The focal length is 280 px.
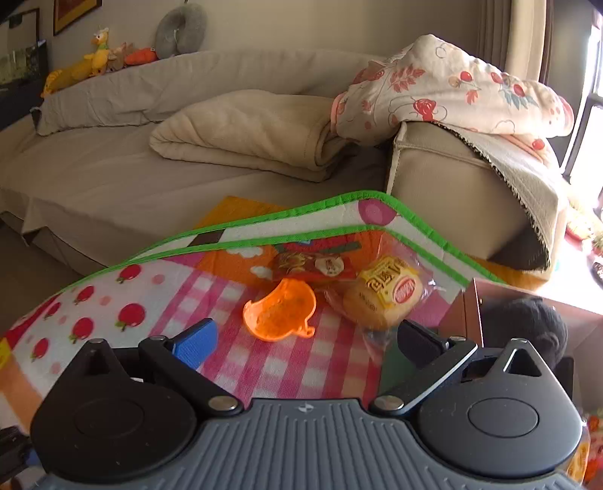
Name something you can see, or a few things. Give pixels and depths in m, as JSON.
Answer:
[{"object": "folded cream blanket", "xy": [245, 132], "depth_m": 0.505}, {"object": "wrapped bun", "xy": [383, 300], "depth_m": 0.211}, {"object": "brown cardboard box", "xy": [467, 317], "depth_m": 0.175}, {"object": "floral quilt", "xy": [452, 91], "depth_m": 0.289}, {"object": "red snack packet", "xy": [315, 266], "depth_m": 0.280}, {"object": "beige sofa", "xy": [151, 181], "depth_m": 0.548}]

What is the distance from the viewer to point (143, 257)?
0.283 meters

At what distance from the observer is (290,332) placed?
0.684ft

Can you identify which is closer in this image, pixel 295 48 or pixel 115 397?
pixel 115 397

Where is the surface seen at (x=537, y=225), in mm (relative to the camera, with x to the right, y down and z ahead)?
(247, -31, 222)

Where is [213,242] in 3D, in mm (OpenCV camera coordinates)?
(-103, -13, 305)

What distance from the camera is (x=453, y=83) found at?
28.8 centimetres

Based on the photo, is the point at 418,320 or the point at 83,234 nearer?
the point at 418,320

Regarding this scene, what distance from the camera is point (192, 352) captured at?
0.319 ft

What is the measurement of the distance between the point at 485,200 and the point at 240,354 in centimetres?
29.9

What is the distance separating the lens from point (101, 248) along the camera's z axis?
57.2cm

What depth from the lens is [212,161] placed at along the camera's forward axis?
1.894 feet

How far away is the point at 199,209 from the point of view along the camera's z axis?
47.8 centimetres

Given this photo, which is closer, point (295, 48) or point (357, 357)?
point (357, 357)

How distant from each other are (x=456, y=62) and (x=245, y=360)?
0.445 metres

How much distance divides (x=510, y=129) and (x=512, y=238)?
5.84 inches

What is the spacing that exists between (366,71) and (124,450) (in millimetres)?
546

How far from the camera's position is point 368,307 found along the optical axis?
211mm
